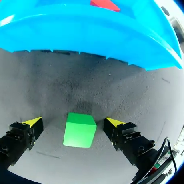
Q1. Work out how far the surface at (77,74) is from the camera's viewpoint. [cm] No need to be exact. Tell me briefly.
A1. It's 10 centimeters away.

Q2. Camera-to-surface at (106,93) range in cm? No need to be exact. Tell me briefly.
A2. Estimated at 11 centimeters.

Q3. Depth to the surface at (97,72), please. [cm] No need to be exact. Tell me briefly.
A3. Roughly 10 centimeters.

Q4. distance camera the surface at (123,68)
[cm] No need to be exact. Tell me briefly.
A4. I'd say 11 centimeters.

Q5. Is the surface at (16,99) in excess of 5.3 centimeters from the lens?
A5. yes

